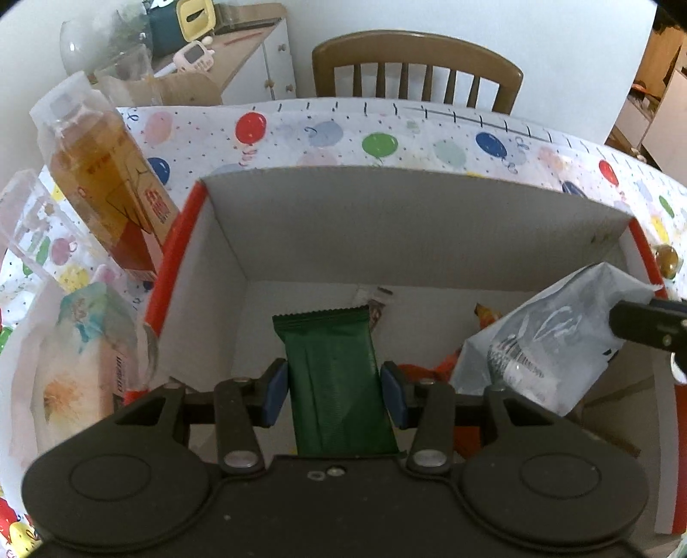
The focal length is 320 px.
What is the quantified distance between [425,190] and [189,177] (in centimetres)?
26.9

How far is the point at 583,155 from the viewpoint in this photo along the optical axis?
33.0 centimetres

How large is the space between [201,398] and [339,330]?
8.4cm

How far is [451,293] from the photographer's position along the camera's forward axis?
23.3 centimetres

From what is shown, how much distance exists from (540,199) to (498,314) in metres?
0.09

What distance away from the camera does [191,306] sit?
15.0 cm

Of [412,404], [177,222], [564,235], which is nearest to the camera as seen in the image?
[412,404]

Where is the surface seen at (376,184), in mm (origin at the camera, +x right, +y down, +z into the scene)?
(20, -56, 159)

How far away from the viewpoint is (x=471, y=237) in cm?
18.4

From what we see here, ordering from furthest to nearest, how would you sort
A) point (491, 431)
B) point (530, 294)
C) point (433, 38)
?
point (433, 38), point (530, 294), point (491, 431)

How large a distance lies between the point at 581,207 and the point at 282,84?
2.661ft

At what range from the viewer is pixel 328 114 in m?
0.35

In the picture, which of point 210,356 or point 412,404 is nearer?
point 412,404

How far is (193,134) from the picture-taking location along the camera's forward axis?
12.56 inches

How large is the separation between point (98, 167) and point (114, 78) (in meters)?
0.29

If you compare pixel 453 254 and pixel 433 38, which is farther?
pixel 433 38

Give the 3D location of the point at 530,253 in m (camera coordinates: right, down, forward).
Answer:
(0.131, -0.026, 0.189)

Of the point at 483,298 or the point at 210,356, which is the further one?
the point at 483,298

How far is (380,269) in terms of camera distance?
0.726 ft

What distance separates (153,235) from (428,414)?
8.81 inches

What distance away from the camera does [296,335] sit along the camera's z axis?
158 mm

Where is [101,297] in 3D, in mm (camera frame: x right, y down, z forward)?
(-150, 3, 164)

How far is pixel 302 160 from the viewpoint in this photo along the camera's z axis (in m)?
0.32
